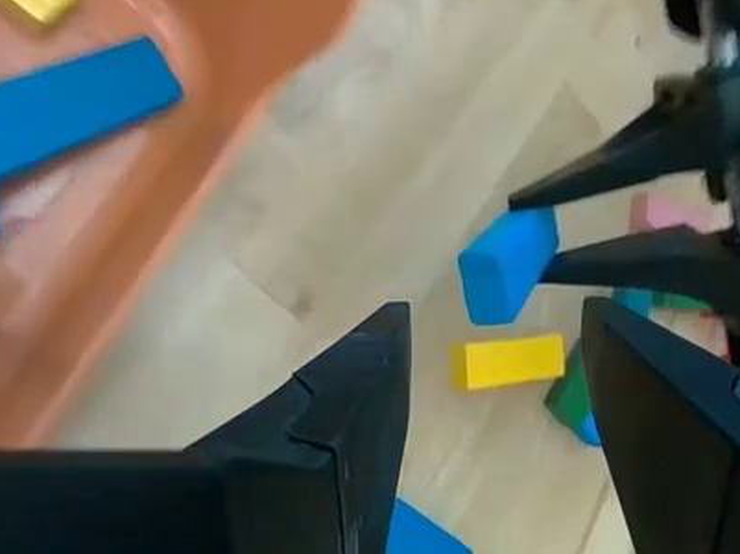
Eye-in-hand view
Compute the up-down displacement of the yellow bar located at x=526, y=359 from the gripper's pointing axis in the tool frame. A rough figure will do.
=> Down: 0.13 m.
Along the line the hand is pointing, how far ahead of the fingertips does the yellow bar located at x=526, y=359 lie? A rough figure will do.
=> 0.20 m.
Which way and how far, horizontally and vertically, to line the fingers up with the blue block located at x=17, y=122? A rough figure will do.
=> Left: 0.15 m, up: 0.02 m.
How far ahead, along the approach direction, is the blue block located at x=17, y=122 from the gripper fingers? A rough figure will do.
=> 0.11 m.
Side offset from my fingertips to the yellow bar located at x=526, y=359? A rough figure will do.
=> Right: 0.04 m.
